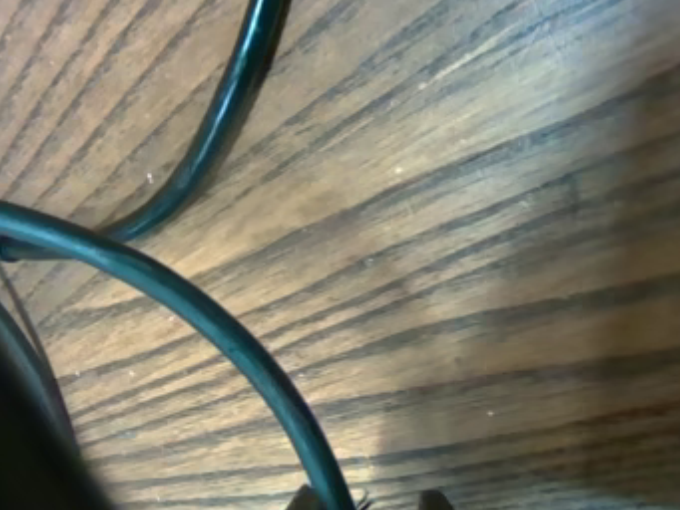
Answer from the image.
> Tell me the distance between the camera and pixel (12, 128). Give it in m.
around 0.148m
> Estimate the distance between the camera and pixel (465, 132). Give it in m.
around 0.088m
> Pixel (409, 16) is less than 0.15m from camera, true?
yep
> How far into the scene is pixel (296, 331), counting from the camera? Give it in m.
around 0.116m
> Which is nearer to us in this shot, pixel (549, 70) or pixel (286, 491)?
pixel (549, 70)
> What's the depth to pixel (156, 248)? Give it in m.
around 0.131m
